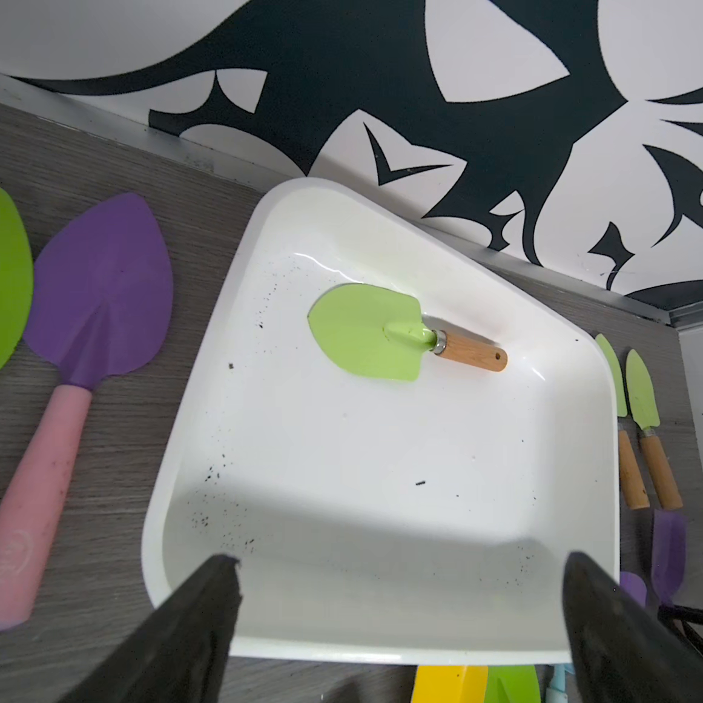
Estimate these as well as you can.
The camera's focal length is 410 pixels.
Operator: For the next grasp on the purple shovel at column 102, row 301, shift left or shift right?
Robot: left
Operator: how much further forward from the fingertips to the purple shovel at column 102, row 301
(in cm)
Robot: roughly 16.0 centimeters
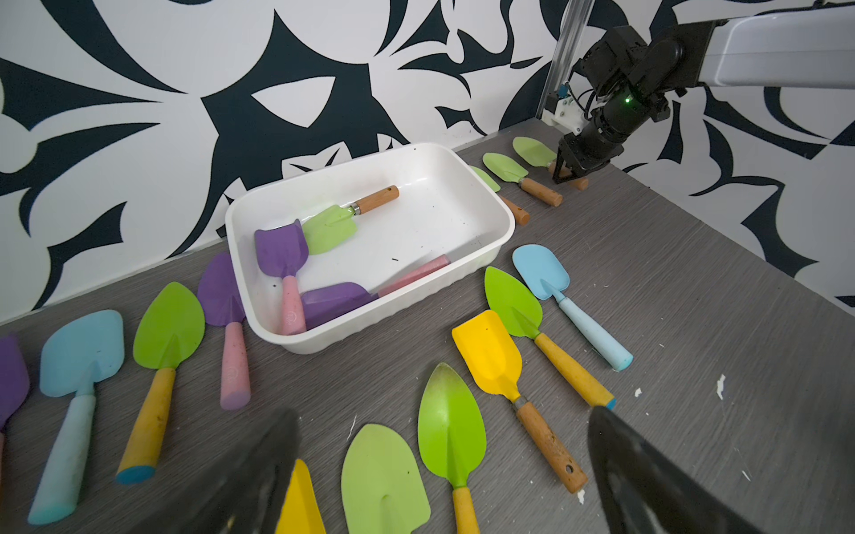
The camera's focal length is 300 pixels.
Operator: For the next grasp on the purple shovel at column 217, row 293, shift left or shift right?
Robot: left
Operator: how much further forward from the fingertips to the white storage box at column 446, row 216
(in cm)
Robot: roughly 42.8 centimeters
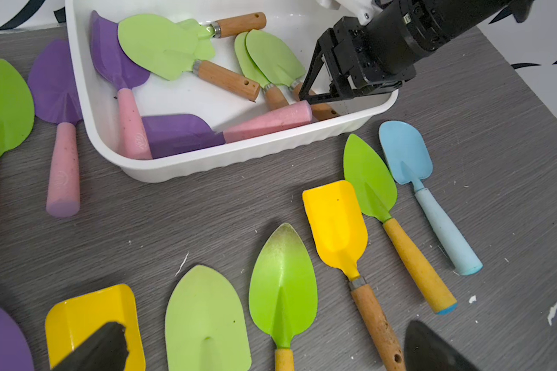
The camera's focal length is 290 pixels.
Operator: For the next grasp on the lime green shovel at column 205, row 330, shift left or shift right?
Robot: left
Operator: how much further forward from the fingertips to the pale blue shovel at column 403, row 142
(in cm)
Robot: roughly 32.4 centimeters
